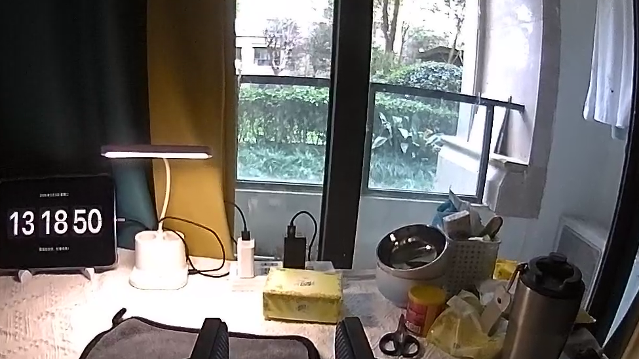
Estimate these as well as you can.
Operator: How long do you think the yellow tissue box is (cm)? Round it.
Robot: 12cm
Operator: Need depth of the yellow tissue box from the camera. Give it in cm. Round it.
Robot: 59cm
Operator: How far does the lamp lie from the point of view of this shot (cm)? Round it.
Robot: 71cm
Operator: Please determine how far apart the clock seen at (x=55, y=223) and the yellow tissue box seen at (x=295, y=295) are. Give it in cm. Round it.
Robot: 47cm
